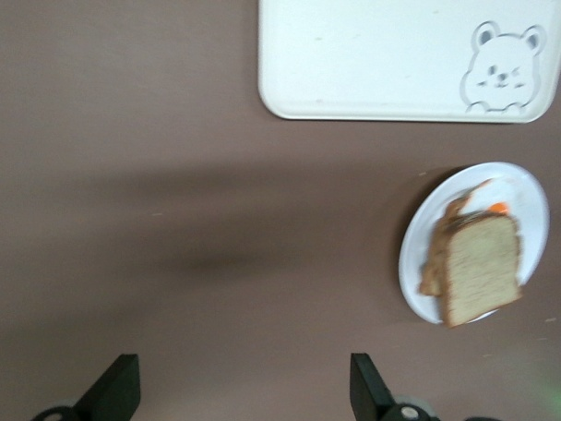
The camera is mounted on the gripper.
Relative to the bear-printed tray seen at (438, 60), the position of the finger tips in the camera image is lower.
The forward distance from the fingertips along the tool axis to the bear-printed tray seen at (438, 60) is 26.1 centimetres.
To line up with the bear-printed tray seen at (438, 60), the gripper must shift right.
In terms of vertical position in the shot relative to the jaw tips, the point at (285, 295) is further up.
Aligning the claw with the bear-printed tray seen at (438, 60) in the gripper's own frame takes 20.4 centimetres to the right and 22.9 centimetres up.
